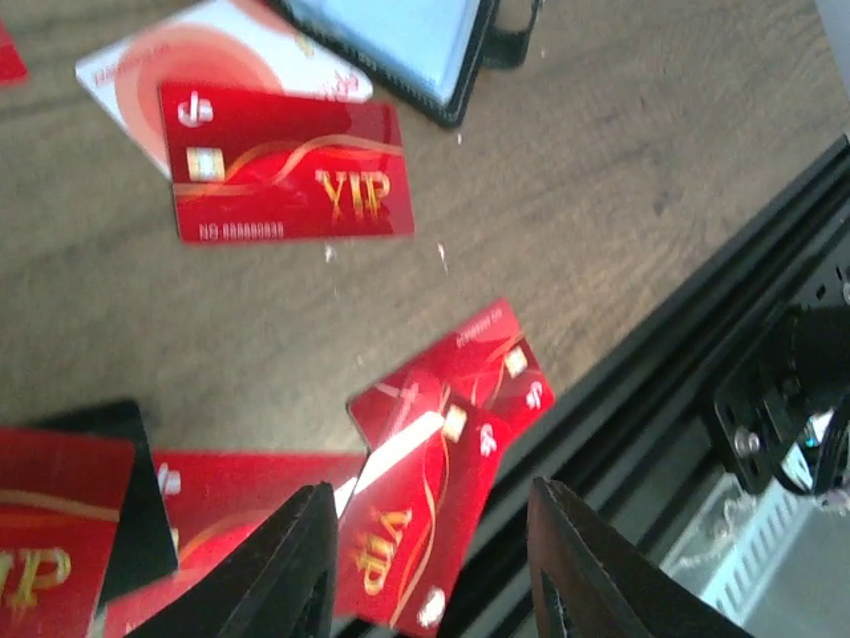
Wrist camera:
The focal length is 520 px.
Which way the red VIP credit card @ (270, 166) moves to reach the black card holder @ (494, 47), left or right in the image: right.
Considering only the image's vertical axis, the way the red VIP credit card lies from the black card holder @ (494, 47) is down.
